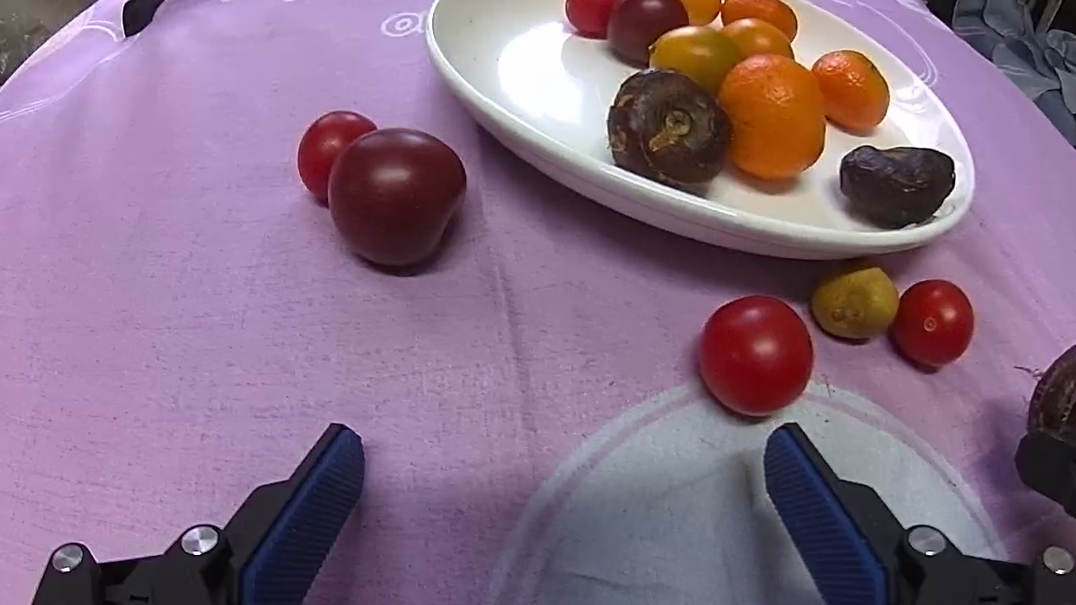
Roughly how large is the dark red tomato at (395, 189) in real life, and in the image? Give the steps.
Physical size ≈ 4.1 cm
Opposite edges: (363, 260), (423, 131)
Apparent size = √((423 − 363)² + (260 − 131)²) = 142 px
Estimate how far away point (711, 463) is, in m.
0.126
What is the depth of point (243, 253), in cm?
15.2
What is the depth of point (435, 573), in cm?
10.4
